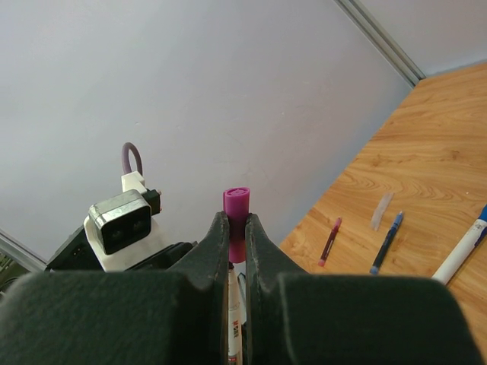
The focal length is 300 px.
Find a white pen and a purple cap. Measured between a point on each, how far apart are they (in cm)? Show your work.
White pen: at (477, 231), depth: about 35.1 cm
Purple cap: at (237, 197), depth: about 13.6 cm
Difference in the image plane: about 29.0 cm
Depth difference = 35.1 - 13.6 = 21.5 cm
Straight-line distance = sqrt(difference in the image plane^2 + depth difference^2) = sqrt(29.0^2 + 21.5^2) = 36.1 cm
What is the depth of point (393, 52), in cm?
78.7
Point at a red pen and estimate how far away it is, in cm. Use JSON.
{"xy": [333, 232], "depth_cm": 60.5}
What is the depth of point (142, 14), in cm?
69.1
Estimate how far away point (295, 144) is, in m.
0.799
